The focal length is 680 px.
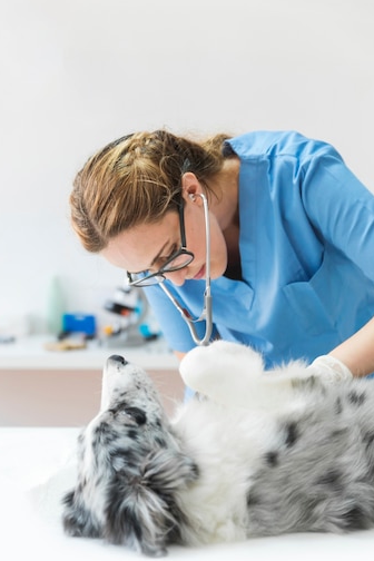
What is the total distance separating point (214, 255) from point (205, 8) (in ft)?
6.33

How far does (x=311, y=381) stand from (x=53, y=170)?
2.40 meters

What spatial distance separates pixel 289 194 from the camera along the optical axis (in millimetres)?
1671

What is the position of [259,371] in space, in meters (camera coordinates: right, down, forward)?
(0.13, 0.17, 1.25)

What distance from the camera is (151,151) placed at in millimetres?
1516

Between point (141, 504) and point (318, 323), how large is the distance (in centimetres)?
89

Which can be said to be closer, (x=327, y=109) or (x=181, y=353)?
(x=181, y=353)

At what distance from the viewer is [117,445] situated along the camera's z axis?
43.4 inches

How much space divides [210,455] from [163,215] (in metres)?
0.58

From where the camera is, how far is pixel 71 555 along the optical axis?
3.46ft

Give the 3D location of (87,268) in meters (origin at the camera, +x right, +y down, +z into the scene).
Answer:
(-0.49, -0.06, 3.37)

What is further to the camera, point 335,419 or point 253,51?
point 253,51

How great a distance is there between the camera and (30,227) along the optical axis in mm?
3378

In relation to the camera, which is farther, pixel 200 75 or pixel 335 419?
pixel 200 75

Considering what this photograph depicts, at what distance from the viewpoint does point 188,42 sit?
10.5 feet

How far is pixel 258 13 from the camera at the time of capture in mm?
3168

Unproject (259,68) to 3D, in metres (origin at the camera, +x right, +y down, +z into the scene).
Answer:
(0.34, -0.98, 3.20)

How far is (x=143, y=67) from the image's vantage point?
3.25m

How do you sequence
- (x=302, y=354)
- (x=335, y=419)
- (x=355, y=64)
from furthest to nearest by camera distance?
(x=355, y=64) → (x=302, y=354) → (x=335, y=419)

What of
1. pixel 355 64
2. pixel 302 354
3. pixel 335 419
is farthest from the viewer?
pixel 355 64

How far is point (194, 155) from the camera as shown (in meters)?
1.62

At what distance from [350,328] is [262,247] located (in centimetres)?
33

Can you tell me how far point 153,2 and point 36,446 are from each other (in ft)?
7.51
